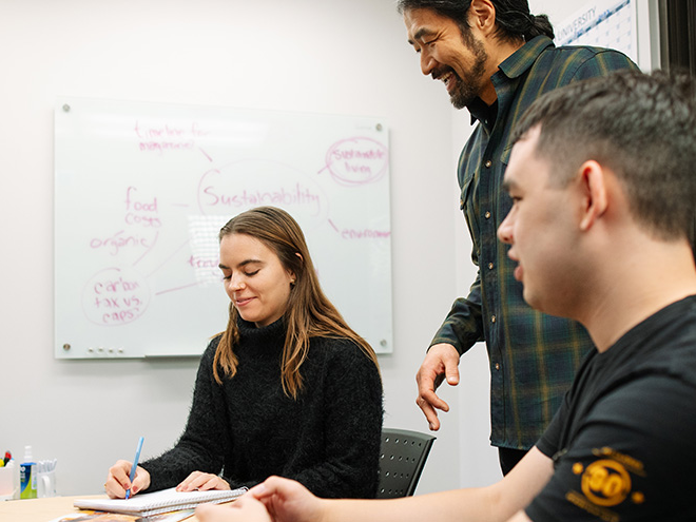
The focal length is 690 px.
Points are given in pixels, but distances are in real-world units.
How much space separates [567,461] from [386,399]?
2.69m

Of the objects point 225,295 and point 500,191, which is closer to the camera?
point 500,191

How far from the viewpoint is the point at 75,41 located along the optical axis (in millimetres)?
2966

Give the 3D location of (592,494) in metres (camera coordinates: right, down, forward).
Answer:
(0.20, 0.19, 0.56)

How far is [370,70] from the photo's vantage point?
3369 millimetres

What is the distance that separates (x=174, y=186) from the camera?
299 cm

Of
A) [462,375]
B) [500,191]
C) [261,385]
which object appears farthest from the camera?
[462,375]

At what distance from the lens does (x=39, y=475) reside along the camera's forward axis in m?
2.63

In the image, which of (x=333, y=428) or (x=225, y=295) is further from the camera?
(x=225, y=295)

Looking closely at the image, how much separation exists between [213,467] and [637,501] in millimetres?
1413

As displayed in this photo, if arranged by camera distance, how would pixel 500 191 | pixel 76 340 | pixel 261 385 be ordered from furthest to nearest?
pixel 76 340
pixel 261 385
pixel 500 191

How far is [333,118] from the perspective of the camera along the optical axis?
10.6 ft

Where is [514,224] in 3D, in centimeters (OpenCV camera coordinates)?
(18, -4, 75)

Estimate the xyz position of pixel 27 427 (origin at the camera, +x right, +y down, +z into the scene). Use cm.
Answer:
(-128, 67, 277)

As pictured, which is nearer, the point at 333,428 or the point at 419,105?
the point at 333,428

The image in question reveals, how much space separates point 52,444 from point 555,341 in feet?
7.39

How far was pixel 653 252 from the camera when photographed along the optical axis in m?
0.65

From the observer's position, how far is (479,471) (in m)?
3.18

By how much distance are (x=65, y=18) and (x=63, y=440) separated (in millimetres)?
1773

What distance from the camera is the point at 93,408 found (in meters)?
2.84

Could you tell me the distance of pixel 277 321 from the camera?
1847mm

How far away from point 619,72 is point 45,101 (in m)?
2.72

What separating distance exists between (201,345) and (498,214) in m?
1.87
